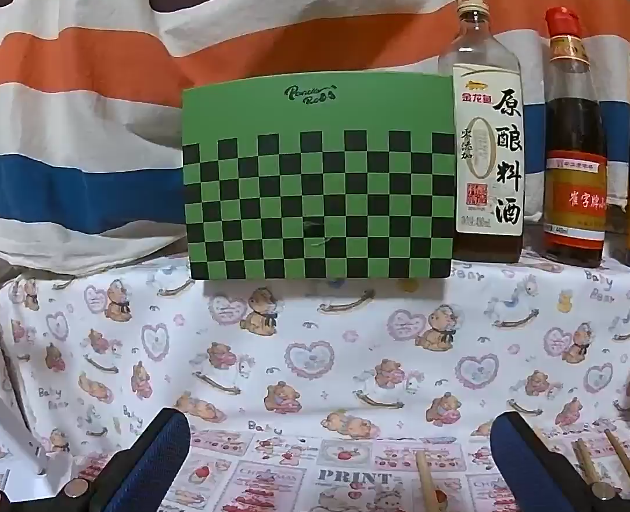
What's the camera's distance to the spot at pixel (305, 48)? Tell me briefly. Close to 293mm.
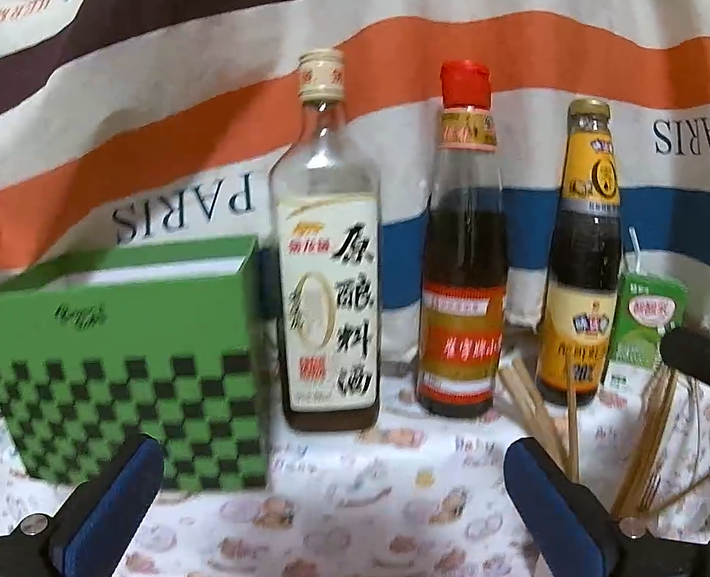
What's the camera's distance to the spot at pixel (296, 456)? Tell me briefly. Close to 249mm.
